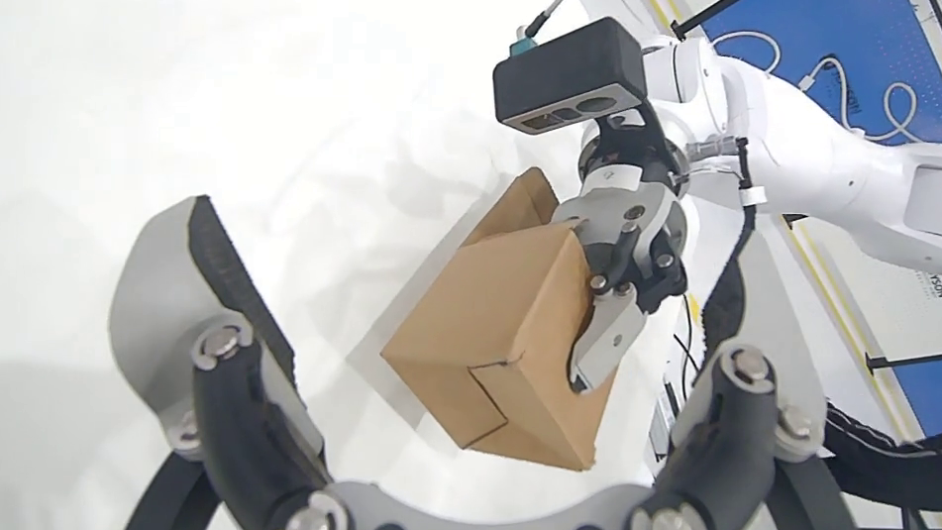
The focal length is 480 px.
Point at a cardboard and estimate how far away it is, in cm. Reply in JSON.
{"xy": [480, 349], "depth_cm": 19.5}
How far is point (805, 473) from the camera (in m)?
0.078
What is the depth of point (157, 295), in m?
0.077
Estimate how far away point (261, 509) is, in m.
0.063
